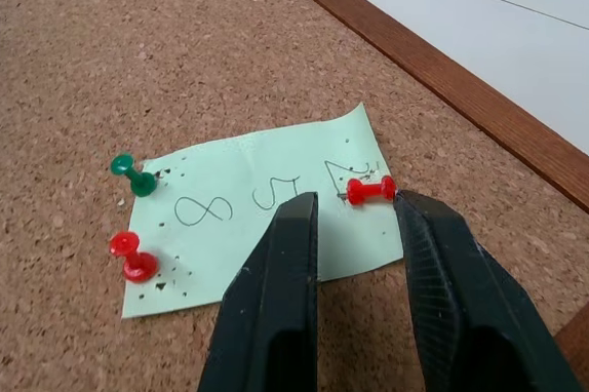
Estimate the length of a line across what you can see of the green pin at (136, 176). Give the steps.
Actual size: about 1.4 cm
Endpoints: (115, 156), (152, 191)
Apparent size = sqrt((152 - 115)^2 + (191 - 156)^2) = 51 px
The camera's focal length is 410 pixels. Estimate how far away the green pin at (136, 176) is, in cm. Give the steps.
Depth = focal length * actual size / apparent size = 410 * 1.4 / 51 = 11.3 cm
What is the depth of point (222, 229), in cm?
11.0
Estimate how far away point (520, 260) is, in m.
0.105
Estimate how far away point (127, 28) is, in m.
0.168
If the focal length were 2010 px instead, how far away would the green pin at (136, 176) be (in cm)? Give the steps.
Depth = focal length * actual size / apparent size = 2010 * 1.4 / 51 = 55.2 cm
